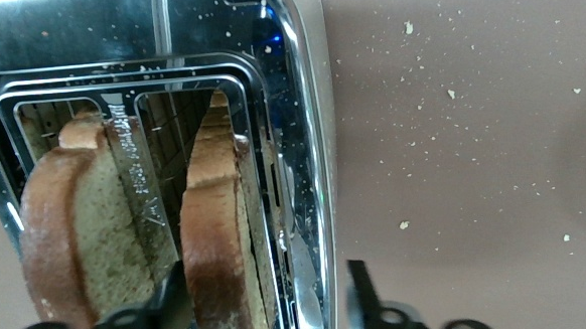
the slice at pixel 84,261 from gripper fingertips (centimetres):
7.2
